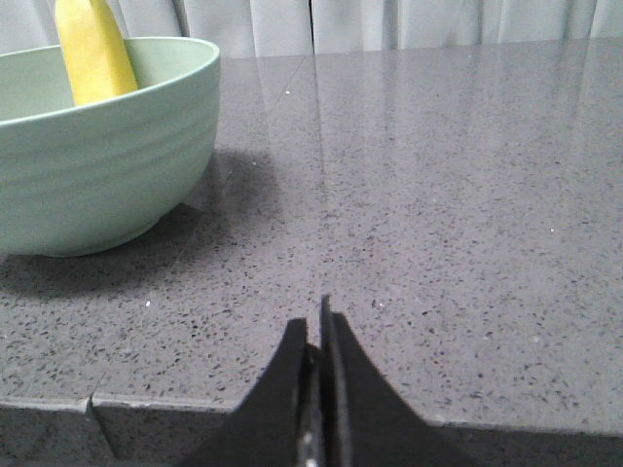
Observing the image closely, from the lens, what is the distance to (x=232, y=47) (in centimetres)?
74.6

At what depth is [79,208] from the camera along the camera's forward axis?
23.0 cm

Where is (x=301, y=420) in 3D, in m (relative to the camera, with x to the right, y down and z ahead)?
(-0.001, 0.030, 0.074)

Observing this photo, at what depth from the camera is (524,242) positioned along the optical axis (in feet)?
0.85

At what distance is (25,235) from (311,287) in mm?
141

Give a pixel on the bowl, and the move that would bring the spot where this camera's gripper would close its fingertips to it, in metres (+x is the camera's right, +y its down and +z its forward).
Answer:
(96, 164), offset (-0.099, -0.058, 0.102)

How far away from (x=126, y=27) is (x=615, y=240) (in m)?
0.73

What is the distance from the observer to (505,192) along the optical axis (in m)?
0.31

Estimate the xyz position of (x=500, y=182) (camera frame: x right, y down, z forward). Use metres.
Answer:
(0.128, -0.027, 0.321)

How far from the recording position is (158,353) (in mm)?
210

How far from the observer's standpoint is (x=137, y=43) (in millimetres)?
356

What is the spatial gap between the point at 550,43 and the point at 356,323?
613 mm

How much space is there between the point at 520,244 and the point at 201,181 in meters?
0.23

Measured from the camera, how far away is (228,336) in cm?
21.5

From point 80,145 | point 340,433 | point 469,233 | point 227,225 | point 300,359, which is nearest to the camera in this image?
point 340,433

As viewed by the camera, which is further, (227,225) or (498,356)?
(227,225)

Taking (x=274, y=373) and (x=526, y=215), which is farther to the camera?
(x=526, y=215)

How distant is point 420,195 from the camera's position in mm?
316
